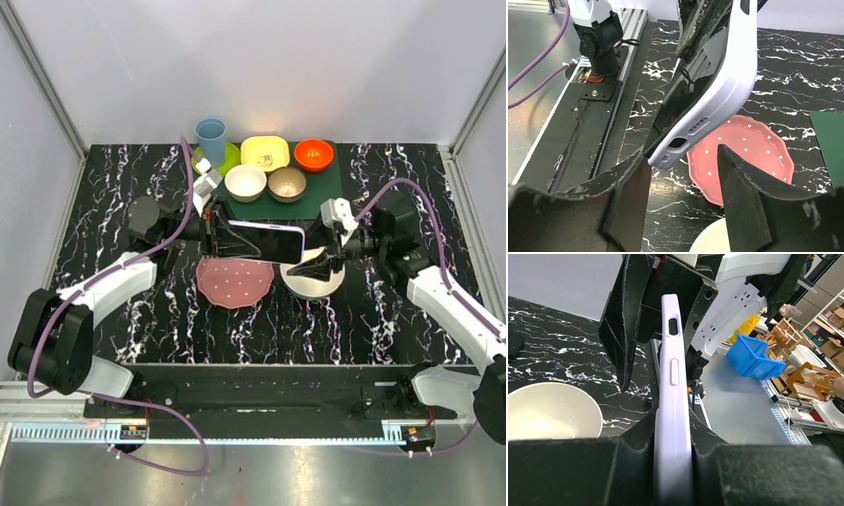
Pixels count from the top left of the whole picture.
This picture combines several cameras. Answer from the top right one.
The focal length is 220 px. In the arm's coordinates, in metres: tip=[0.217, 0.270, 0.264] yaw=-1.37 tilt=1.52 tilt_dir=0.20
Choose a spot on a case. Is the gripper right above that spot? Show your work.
Case: at (730, 78)
Going straight down, the gripper lands at: (674, 227)
Error right in the picture: about 0.007 m
Error up in the picture: about -0.029 m, after correcting for the viewing angle (in raw pixels, the point is above the landing spot)
Picture right, in the arm's axes = (cos(yaw), sin(yaw)) = (cos(-1.37), sin(-1.37)) = (0.199, -0.980)
Picture up, in the arm's axes = (-sin(yaw), cos(yaw)) = (0.980, 0.199)
Move = error right * picture right + error up * picture up = 0.007 * (0.199, -0.980) + (-0.029) * (0.980, 0.199) = (-0.027, -0.013) m
Target = tip + move = (0.217, 0.270) + (-0.027, -0.013) = (0.190, 0.257) m
Length of the move = sqrt((-0.027)^2 + (-0.013)^2) = 0.030 m
Lined up (within 0.02 m)? 0.030 >= 0.02, so no
